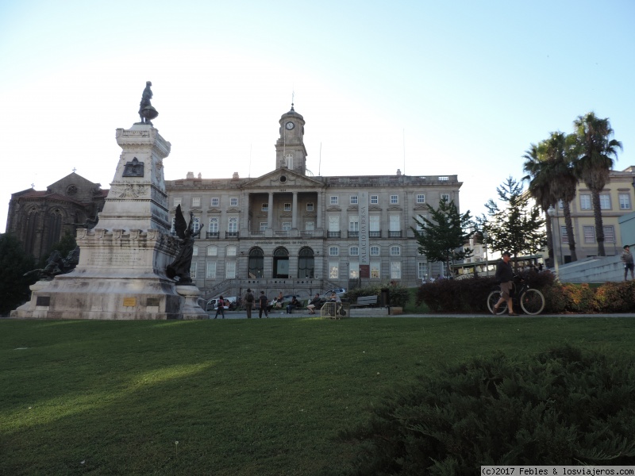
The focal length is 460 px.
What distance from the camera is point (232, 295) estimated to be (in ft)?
163

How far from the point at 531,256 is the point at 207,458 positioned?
37.0 m

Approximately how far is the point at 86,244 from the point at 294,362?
14736mm

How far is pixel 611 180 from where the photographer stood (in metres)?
55.3

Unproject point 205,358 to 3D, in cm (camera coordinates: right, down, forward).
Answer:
(-189, 204, 783)

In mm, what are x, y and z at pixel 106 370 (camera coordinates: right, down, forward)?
(-3284, 2072, 7195)

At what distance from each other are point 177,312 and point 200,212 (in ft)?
148

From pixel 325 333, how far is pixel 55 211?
6495cm

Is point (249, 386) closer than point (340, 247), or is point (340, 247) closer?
point (249, 386)

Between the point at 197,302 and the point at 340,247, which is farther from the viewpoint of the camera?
the point at 340,247

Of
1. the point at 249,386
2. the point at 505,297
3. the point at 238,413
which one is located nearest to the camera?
the point at 238,413

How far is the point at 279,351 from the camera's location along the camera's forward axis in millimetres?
8008

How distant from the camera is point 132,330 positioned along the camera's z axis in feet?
40.8

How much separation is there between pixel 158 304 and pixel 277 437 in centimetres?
1438

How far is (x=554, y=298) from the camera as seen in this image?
535 inches

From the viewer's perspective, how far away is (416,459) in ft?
8.07

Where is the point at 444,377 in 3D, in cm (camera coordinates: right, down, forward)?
(88, 97, 320)

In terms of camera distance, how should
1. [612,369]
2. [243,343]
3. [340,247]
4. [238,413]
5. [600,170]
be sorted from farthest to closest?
1. [340,247]
2. [600,170]
3. [243,343]
4. [238,413]
5. [612,369]

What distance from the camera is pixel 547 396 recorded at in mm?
2570

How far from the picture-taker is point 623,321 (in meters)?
9.97

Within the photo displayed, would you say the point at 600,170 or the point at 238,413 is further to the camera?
the point at 600,170

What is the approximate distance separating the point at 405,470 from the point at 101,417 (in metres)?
3.74

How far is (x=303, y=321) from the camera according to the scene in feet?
44.1
